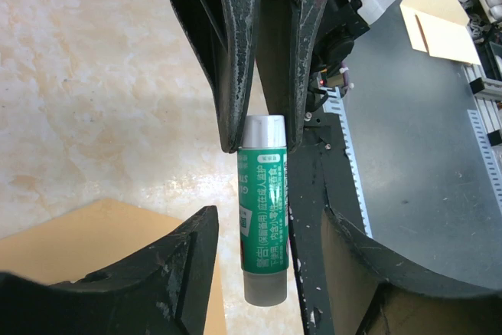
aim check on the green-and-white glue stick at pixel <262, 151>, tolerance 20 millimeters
No.
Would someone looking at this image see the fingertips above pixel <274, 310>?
Yes.
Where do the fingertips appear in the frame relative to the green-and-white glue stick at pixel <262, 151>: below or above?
Below.
